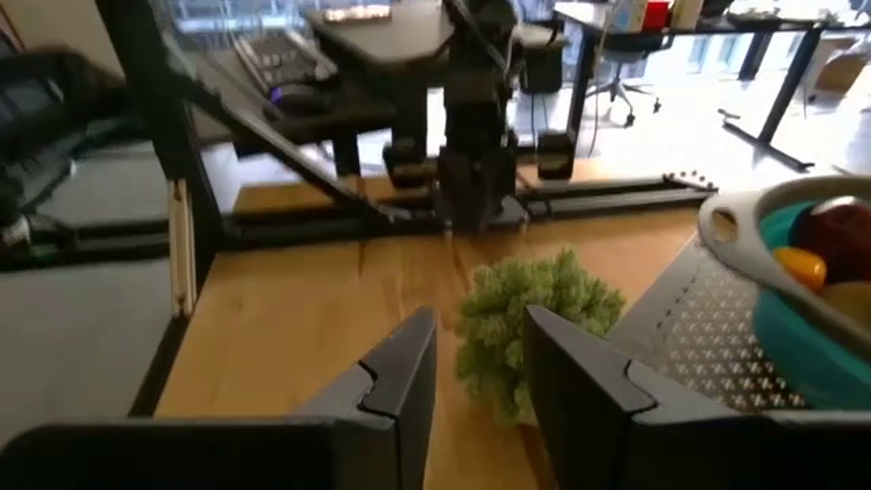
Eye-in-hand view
Prompt: As the wrist camera sees it, which direction, right or left, takes the gripper away from contact with the dark red fruit at pixel (x=830, y=232)?
Response: Left

Prompt: Suppose a robot must pull the heaped blue bowl at pixel (x=814, y=342), not push it, so it lines up with the image centre. Which side of the heaped blue bowl at pixel (x=814, y=342) should the gripper hold, left or right?
Response: Left

Prompt: Which way does the dark red fruit at pixel (x=830, y=232) travel if it's shoved inward, toward the photo's middle, right or left?
Response: Left

Prompt: Would lifting the heaped blue bowl at pixel (x=814, y=342) straight up in the picture leave it on the left side of the image?
Response: No

